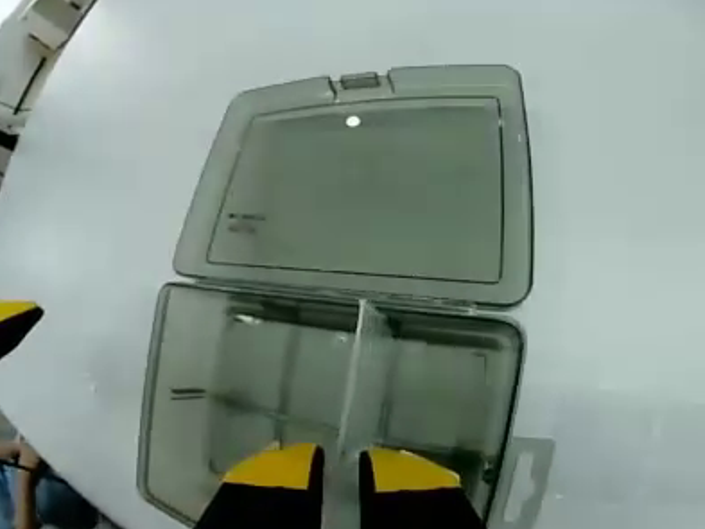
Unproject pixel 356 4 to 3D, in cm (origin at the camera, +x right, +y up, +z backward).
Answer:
(0.4, 19.7, -23.9)

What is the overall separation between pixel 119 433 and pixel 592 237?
31.5 cm

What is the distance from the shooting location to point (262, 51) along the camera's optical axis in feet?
0.845

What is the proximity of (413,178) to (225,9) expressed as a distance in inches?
11.79

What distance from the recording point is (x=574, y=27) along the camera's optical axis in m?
0.176

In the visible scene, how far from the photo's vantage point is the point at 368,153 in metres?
0.175

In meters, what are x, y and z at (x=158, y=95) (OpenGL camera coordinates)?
(-0.178, 0.159, -0.295)

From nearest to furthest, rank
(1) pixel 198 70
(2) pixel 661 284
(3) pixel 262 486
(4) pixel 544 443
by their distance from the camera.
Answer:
(3) pixel 262 486
(4) pixel 544 443
(2) pixel 661 284
(1) pixel 198 70

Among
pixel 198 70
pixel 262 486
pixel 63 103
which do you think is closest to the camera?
pixel 262 486

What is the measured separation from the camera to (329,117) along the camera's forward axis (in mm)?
188

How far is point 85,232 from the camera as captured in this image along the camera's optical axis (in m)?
0.285

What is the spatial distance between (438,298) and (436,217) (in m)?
0.036

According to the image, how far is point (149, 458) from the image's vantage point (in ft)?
0.495

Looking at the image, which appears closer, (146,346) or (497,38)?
(497,38)

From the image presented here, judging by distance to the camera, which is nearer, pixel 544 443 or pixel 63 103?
pixel 544 443

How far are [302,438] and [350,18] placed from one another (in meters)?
0.274

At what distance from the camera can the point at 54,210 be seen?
32.6 centimetres

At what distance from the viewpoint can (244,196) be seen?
0.187m

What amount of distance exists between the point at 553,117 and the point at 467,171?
69 millimetres

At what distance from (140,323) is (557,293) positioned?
250 millimetres

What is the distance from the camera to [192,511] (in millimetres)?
142

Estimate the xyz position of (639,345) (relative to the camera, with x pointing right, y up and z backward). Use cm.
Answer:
(12.8, -3.4, -13.1)

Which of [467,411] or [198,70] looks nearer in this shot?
[467,411]
